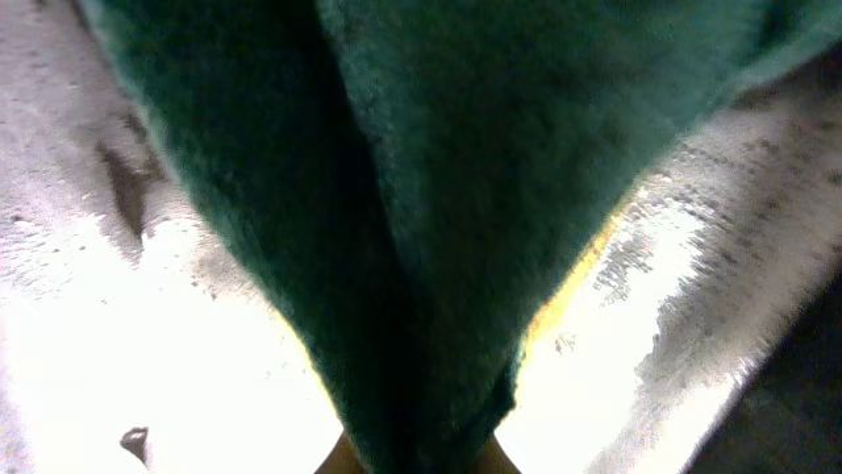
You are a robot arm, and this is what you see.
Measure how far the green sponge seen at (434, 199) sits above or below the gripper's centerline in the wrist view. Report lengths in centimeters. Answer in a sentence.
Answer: In the gripper's frame, the green sponge seen at (434, 199) sits relative to its pointing line, up or down, at 4.6 cm up.
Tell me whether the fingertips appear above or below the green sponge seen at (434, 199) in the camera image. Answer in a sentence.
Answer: In the camera image, the fingertips are below the green sponge seen at (434, 199).
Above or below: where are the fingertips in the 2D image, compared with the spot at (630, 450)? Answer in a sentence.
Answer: In the 2D image, the fingertips are above the spot at (630, 450).
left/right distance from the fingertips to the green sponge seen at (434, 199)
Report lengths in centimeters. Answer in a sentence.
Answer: The sideways correction needed to align the end effector with the green sponge seen at (434, 199) is 0.3 cm to the right.
